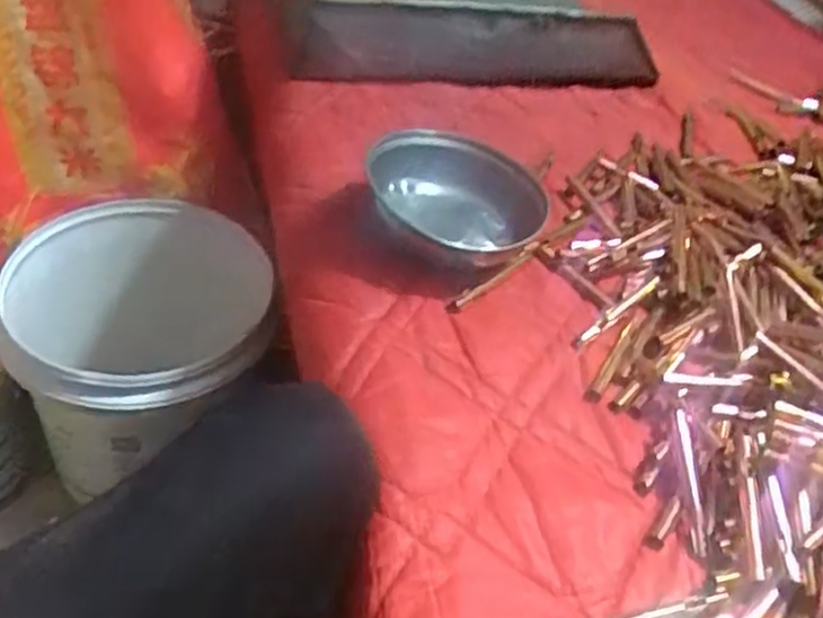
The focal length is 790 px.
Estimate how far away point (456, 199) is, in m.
0.58
